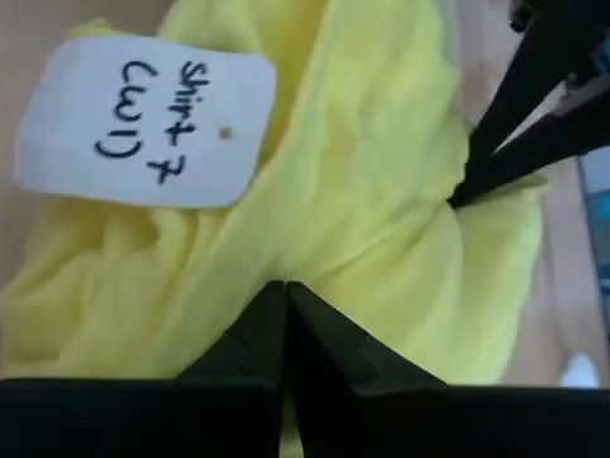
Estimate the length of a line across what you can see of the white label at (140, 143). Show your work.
Physical span ≈ 4.0 cm
Opposite edges: (133, 204), (155, 38)
Span in pixels = √((155 - 133)² + (204 - 38)²) = 167 px
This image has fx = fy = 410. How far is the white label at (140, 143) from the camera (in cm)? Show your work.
Depth = focal length · physical span / span in pixels = 410 · 4.0 / 167 = 9.8 cm
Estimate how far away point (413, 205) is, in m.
0.14
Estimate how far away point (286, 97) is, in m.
0.12
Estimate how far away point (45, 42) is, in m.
0.13
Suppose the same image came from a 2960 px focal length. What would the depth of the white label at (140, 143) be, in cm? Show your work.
Depth = focal length · physical span / span in pixels = 2960 · 4.0 / 167 = 70.9 cm
